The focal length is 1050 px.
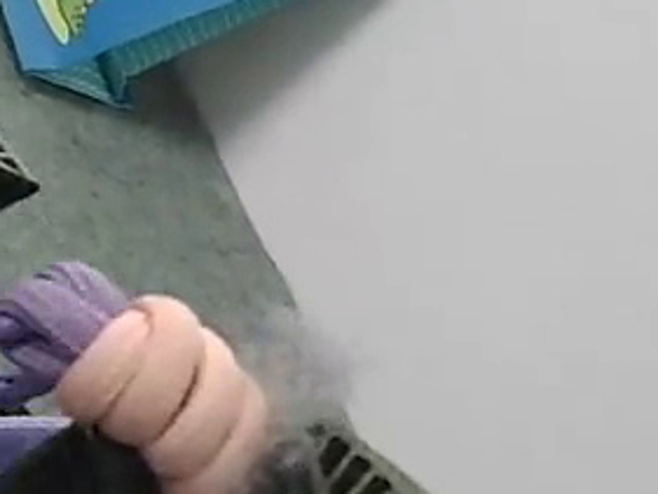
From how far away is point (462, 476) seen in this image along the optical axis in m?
0.574

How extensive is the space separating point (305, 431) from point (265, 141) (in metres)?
0.562

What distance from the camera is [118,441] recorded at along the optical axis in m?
0.104

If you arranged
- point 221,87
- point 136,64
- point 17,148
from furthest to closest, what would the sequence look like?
point 221,87 > point 136,64 > point 17,148

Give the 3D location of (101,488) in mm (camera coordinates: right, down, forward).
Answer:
(-24, 25, 111)

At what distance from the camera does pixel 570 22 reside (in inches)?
21.89

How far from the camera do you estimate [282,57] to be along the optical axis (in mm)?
664

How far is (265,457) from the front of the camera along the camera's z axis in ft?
0.368

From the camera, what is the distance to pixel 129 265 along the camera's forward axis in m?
0.548

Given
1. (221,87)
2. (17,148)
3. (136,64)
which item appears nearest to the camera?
(17,148)

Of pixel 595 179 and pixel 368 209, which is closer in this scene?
pixel 595 179

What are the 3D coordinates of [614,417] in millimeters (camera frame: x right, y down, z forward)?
(142, 85, 529)

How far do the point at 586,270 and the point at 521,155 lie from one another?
0.234 feet

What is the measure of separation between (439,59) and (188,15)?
0.143 metres

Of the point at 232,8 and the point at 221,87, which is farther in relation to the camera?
the point at 221,87

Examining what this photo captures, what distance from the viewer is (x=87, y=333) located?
0.325 ft

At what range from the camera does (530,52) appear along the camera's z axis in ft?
1.862

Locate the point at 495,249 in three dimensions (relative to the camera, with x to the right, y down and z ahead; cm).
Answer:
(9.0, 0.1, 57.2)

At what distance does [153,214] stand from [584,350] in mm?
244

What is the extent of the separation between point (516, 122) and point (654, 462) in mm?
187

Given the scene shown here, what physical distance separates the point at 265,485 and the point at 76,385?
2.6cm

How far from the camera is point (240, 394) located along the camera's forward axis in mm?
109

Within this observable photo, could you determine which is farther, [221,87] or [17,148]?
[221,87]
